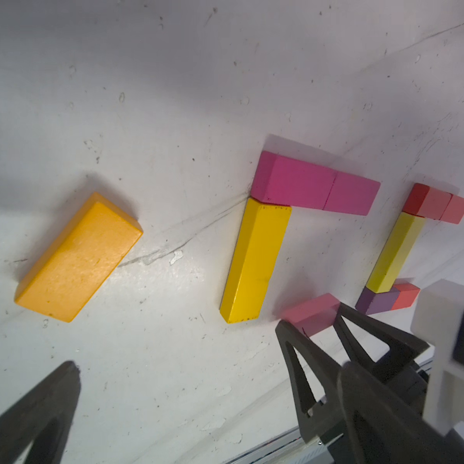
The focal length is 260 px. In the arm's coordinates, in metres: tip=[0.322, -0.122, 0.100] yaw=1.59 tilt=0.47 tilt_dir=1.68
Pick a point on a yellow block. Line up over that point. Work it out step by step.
Yellow block: at (395, 253)
Spot straight below the gripper: (153, 264)
Gap right in the image ≈ 0.256 m
Gap up in the image ≈ -0.054 m, after correcting for the viewing angle (in raw pixels, the point is above the landing spot)
Image right, in the arm's axes = (cos(yaw), sin(yaw)) = (cos(1.59), sin(1.59)) = (-0.019, 1.000)
Image up, in the arm's axes = (-sin(yaw), cos(yaw)) = (-1.000, -0.019)
Move = gap right · image right + gap up · image up = 0.256 · (-0.019, 1.000) + (-0.054) · (-1.000, -0.019) = (0.049, 0.257) m
New position = tip + move = (0.322, -0.122) + (0.049, 0.257) = (0.371, 0.135) m
Length of the move = √(0.049² + 0.257²) = 0.262 m
Lined up before the move (within 0.02 m)? 0.262 ≥ 0.02, so no
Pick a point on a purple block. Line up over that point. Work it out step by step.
Purple block: at (377, 301)
Spot straight below the gripper: (153, 264)
Gap right in the image ≈ 0.250 m
Gap up in the image ≈ -0.112 m
Image right, in the arm's axes = (cos(yaw), sin(yaw)) = (cos(1.59), sin(1.59)) = (-0.019, 1.000)
Image up, in the arm's axes = (-sin(yaw), cos(yaw)) = (-1.000, -0.019)
Move = gap right · image right + gap up · image up = 0.250 · (-0.019, 1.000) + (-0.112) · (-1.000, -0.019) = (0.107, 0.252) m
New position = tip + move = (0.322, -0.122) + (0.107, 0.252) = (0.429, 0.130) m
Length of the move = √(0.107² + 0.252²) = 0.274 m
Lined up before the move (within 0.02 m)? 0.274 ≥ 0.02, so no
